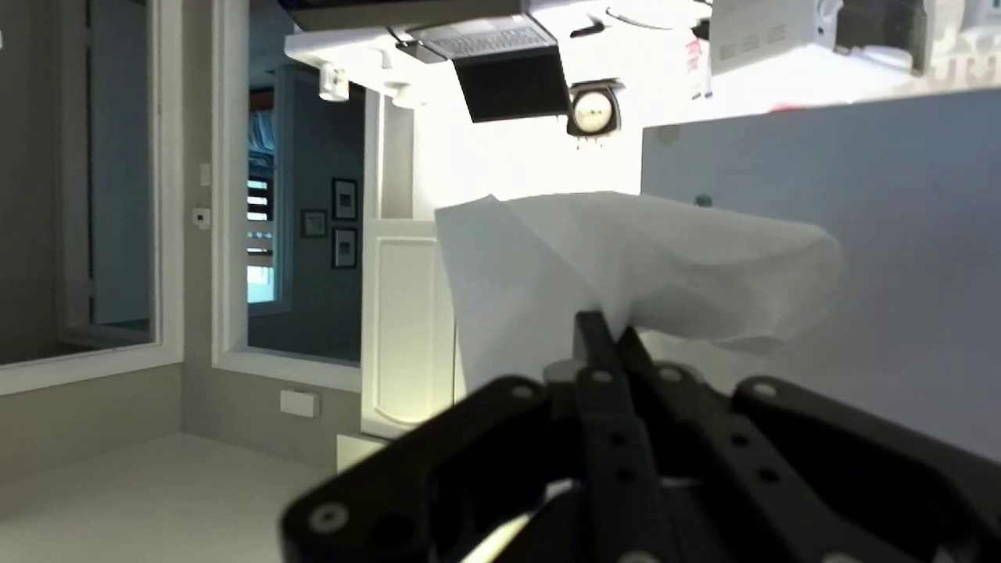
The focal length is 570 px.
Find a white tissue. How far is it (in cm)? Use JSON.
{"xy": [717, 276], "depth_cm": 16.7}
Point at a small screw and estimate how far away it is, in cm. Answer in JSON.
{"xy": [328, 518], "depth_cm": 8.5}
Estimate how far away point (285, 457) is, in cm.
273.9
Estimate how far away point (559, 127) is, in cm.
216.9
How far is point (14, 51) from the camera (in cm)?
357.8
